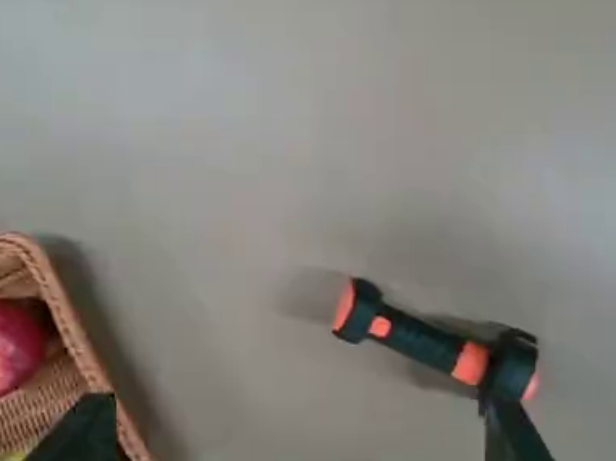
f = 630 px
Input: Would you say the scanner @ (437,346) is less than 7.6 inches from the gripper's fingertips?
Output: No.
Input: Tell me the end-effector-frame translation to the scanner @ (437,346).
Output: Right 3.2 inches, down 4.3 inches and forward 13.4 inches.
